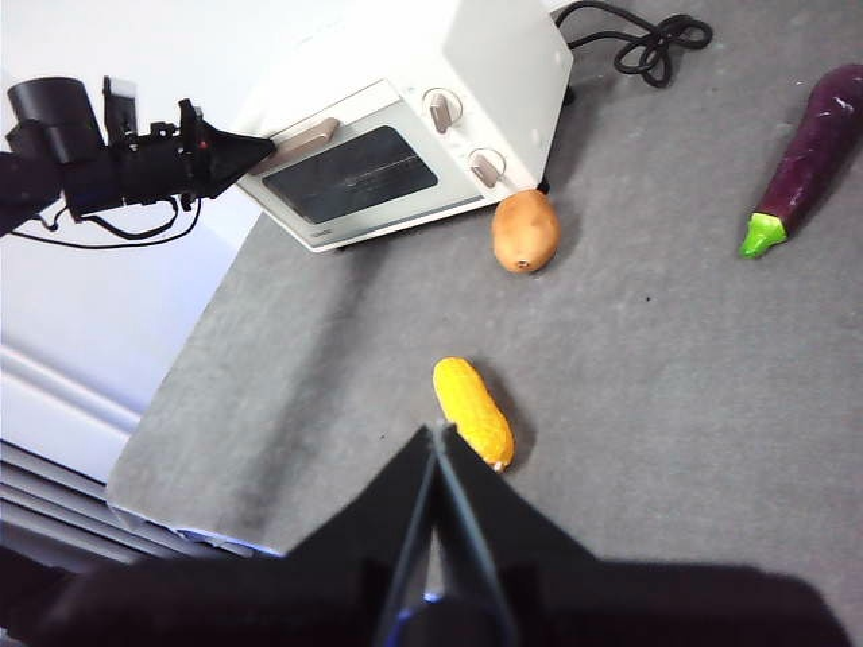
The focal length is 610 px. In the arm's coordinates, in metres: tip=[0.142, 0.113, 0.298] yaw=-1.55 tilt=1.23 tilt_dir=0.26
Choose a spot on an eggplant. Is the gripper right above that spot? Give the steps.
Eggplant: pixel (831, 127)
Where the gripper would land: below the image
Offset right in the image ≈ 0.181 m
Offset up in the image ≈ 0.329 m
Image right, in the arm's axes = (cos(yaw), sin(yaw)) = (cos(-1.55), sin(-1.55)) = (0.021, -1.000)
Image up, in the arm's axes = (-sin(yaw), cos(yaw)) = (1.000, 0.021)
Move = offset right × image right + offset up × image up = 0.181 × (0.021, -1.000) + 0.329 × (1.000, 0.021) = (0.333, -0.174) m
New position = tip + move = (0.142, 0.113) + (0.333, -0.174) = (0.475, -0.061) m
Length of the move = √(0.333² + (-0.174)²) = 0.376 m
Lined up (within 0.02 m)? 0.376 ≥ 0.02, so no
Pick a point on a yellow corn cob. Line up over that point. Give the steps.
Yellow corn cob: pixel (465, 401)
Where the gripper would land: below the image
Offset right in the image ≈ -0.139 m
Offset up in the image ≈ 0.233 m
Image right, in the arm's axes = (cos(yaw), sin(yaw)) = (cos(-1.55), sin(-1.55)) = (0.021, -1.000)
Image up, in the arm's axes = (-sin(yaw), cos(yaw)) = (1.000, 0.021)
Move = offset right × image right + offset up × image up = -0.139 × (0.021, -1.000) + 0.233 × (1.000, 0.021) = (0.230, 0.144) m
New position = tip + move = (0.142, 0.113) + (0.230, 0.144) = (0.372, 0.257) m
Length of the move = √(0.230² + 0.144²) = 0.271 m
Lined up before moving (within 0.02 m)? 0.271 ≥ 0.02, so no
